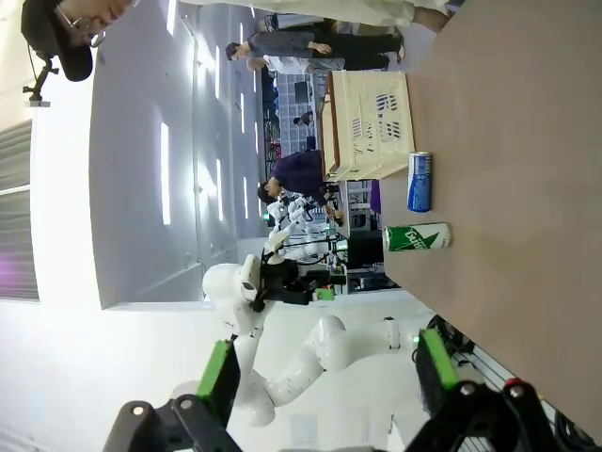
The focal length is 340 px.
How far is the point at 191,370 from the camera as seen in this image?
76.37 inches

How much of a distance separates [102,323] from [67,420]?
1.037 metres

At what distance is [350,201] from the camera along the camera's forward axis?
3292 mm

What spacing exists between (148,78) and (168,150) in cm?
80.8

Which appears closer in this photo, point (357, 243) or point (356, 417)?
point (356, 417)

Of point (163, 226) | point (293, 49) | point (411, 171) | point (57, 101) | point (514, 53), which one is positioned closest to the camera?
point (514, 53)

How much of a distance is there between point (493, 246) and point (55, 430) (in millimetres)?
3203

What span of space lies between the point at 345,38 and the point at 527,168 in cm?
294.1

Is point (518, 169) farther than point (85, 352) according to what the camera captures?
No

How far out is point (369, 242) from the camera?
3131 millimetres

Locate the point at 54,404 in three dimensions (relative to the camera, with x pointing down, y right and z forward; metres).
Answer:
(1.364, -1.946, 1.931)

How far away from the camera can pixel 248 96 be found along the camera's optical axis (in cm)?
613.1

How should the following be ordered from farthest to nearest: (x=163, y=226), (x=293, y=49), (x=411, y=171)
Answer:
1. (x=163, y=226)
2. (x=293, y=49)
3. (x=411, y=171)

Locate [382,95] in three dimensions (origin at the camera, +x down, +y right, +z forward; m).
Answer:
(-0.345, 0.208, 0.803)

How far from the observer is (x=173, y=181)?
3420 millimetres

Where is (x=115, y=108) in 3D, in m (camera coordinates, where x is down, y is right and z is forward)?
(-0.920, -1.391, 2.183)

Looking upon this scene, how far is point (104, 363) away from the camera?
1928mm

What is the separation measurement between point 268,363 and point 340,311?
21.80 inches

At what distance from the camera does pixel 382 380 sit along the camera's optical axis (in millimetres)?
2004

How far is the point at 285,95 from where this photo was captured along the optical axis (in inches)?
237.23

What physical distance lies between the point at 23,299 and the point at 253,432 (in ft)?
6.626

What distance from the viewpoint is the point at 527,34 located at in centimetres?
31.8

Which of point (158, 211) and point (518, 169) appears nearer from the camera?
point (518, 169)
